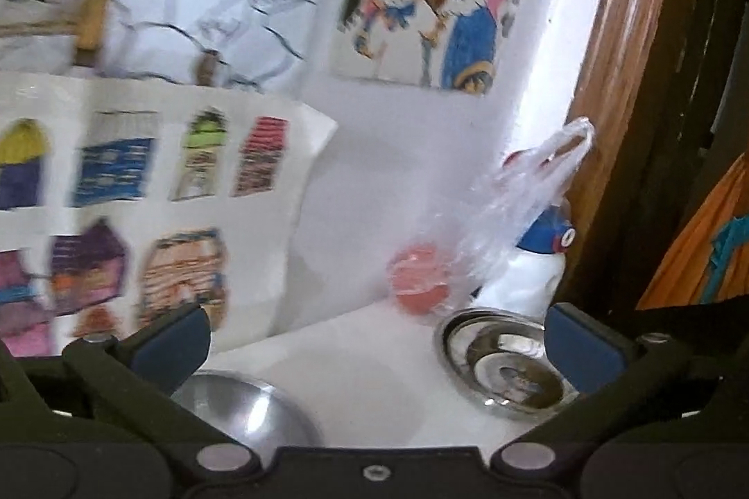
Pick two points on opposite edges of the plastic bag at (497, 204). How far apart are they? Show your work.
Real size ≈ 26.4 cm
Edge pixels: (403, 306), (580, 117)
Apparent size = √((580 - 403)² + (306 - 117)²) = 259 px
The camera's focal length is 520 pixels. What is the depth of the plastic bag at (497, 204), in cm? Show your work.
Depth = focal length × real size / apparent size = 520 × 26.4 / 259 = 53.0 cm
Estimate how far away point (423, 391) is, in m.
0.44
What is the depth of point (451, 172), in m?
0.59
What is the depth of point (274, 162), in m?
0.39
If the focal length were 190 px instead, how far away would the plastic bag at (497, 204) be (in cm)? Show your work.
Depth = focal length × real size / apparent size = 190 × 26.4 / 259 = 19.4 cm
